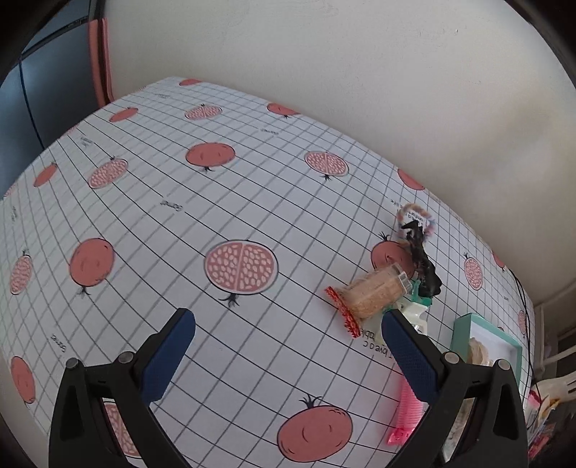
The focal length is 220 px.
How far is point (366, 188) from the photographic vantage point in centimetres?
30.9

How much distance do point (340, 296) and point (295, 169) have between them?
187 millimetres

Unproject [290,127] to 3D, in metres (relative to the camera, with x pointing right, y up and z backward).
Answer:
(0.006, 0.215, -0.353)

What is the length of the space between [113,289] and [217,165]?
0.202 m

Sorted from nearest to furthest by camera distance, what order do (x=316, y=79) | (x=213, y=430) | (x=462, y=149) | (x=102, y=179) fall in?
(x=213, y=430) < (x=102, y=179) < (x=462, y=149) < (x=316, y=79)

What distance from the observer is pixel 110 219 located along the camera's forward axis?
0.658 feet

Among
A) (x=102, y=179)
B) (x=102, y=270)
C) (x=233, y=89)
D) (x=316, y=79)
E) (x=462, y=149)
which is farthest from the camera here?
(x=233, y=89)

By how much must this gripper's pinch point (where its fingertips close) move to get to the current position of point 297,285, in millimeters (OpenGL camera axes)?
(11, -2, -82)

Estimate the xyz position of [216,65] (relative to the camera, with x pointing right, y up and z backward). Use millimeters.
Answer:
(-181, 472, -406)

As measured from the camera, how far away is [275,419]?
0.477 ft

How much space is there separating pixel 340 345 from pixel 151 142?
0.385 metres

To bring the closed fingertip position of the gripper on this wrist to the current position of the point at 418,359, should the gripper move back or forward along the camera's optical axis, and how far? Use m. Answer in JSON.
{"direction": "back", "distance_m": 0.064}

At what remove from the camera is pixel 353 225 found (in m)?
0.267

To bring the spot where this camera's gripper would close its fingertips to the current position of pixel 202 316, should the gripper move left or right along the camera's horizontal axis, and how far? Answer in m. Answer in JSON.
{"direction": "left", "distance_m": 0.075}

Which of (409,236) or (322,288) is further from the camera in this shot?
(409,236)

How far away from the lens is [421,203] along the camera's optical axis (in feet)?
1.081

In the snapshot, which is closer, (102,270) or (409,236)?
(102,270)

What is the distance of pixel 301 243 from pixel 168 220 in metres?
0.149

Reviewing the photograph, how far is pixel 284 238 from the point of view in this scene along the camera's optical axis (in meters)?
0.237

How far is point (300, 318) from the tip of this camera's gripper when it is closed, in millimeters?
75

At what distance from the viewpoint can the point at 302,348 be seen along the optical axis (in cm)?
18.3

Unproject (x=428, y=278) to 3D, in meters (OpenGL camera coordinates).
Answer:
(0.168, -0.037, -0.221)

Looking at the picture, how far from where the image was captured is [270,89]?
0.409m

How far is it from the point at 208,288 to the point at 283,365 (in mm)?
97

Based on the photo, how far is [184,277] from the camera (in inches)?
7.58

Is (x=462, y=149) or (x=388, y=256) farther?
(x=462, y=149)

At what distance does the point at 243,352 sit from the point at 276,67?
51.9 cm
